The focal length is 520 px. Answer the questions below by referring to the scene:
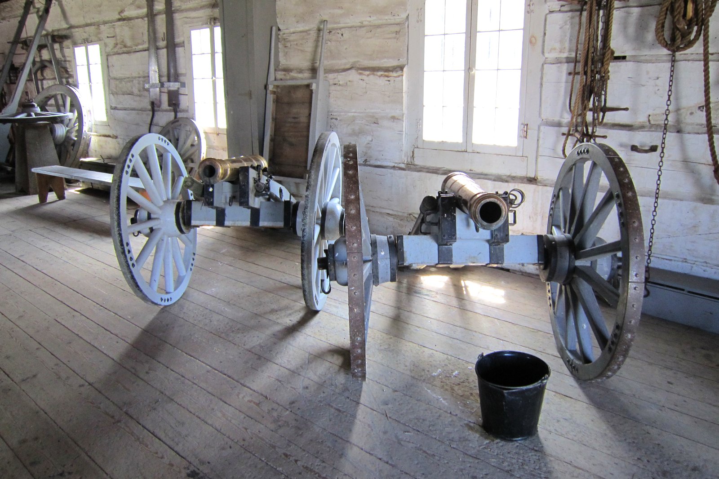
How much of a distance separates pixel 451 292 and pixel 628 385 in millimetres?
1261

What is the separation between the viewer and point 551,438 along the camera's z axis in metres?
1.92

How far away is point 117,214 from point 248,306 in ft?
3.06

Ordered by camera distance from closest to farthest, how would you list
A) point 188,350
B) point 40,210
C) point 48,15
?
1. point 188,350
2. point 40,210
3. point 48,15

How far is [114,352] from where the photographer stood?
2605mm

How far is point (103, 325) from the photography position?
9.55ft

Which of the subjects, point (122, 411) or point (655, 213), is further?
point (655, 213)

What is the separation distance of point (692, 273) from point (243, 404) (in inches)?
101

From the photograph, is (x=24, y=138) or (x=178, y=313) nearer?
(x=178, y=313)

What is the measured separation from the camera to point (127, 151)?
8.80 ft

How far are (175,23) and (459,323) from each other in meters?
4.94

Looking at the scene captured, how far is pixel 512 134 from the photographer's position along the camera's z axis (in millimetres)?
3523

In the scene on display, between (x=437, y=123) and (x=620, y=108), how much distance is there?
125cm

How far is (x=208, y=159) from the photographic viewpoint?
284 cm

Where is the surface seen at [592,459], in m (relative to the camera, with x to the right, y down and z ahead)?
(0.81, 0.76, 1.81)

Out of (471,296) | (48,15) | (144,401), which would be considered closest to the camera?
(144,401)

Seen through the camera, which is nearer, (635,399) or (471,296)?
(635,399)

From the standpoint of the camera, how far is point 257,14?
4508 millimetres

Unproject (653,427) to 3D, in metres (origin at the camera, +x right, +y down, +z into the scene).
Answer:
(1.11, 0.71, 1.96)

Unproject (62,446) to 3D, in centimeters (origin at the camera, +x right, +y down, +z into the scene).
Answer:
(-110, 77, 193)

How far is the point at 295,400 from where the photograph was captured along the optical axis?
218cm

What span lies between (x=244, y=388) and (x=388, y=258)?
86 centimetres

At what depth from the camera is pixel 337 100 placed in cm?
437
